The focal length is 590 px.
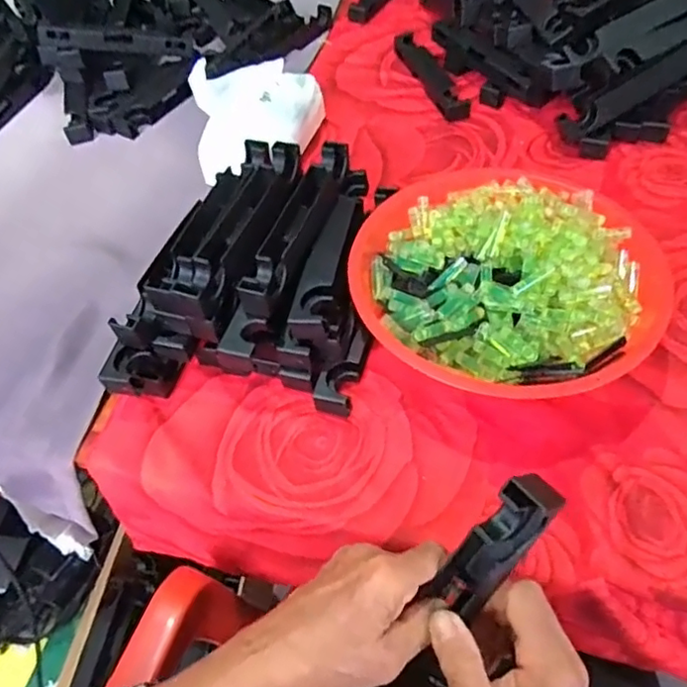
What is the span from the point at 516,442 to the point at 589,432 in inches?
2.20

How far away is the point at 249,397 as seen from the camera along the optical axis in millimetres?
514

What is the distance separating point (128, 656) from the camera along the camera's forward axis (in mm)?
432

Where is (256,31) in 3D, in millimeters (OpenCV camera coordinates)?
(-126, -455, 864)

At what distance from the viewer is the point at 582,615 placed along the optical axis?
17.45 inches

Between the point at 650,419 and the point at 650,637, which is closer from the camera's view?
the point at 650,637

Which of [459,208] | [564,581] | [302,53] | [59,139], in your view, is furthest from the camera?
[302,53]

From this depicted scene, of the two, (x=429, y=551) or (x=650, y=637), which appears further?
(x=650, y=637)

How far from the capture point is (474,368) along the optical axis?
0.490 m

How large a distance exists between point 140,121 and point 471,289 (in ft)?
1.725

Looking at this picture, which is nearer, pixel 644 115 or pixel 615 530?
pixel 615 530

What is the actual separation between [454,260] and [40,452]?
1.316 feet

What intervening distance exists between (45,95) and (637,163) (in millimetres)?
803

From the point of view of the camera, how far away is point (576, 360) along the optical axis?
460mm

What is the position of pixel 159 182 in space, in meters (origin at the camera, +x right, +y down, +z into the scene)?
(-0.213, -0.187, 0.689)

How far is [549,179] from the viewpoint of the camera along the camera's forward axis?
2.155ft

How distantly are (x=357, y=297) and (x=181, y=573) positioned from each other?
0.852 ft

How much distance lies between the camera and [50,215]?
0.659 metres

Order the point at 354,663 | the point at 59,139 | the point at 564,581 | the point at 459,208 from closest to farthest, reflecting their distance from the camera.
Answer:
the point at 354,663
the point at 564,581
the point at 459,208
the point at 59,139

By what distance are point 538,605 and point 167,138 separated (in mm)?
688

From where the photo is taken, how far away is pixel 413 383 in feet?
1.665

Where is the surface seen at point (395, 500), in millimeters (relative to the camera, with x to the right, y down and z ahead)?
(39, 119, 451)

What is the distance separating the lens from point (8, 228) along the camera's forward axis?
66.3cm
